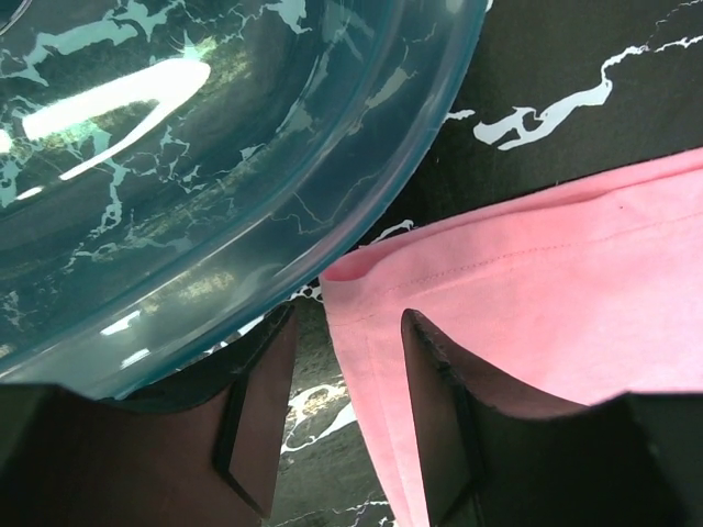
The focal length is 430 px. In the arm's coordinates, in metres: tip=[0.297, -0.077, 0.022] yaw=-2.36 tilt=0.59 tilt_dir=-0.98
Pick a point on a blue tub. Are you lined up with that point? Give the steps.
Blue tub: pixel (221, 164)
Where the gripper would land: (343, 308)
Gap right in the picture ≈ -0.042 m
Gap up in the picture ≈ 0.053 m
Picture right, in the arm's axes = (cos(yaw), sin(yaw)) = (cos(-2.36), sin(-2.36)) = (-0.710, -0.704)
Picture up, in the arm's axes = (-sin(yaw), cos(yaw)) = (0.704, -0.710)
Move = gap right · picture right + gap up · picture up = -0.042 · (-0.710, -0.704) + 0.053 · (0.704, -0.710) = (0.067, -0.008) m
Target = tip + move = (0.297, -0.077) + (0.067, -0.008) = (0.364, -0.085) m
Length of the move = √(0.067² + (-0.008)²) = 0.067 m
Lined up (within 0.02 m)? 0.067 ≥ 0.02, so no
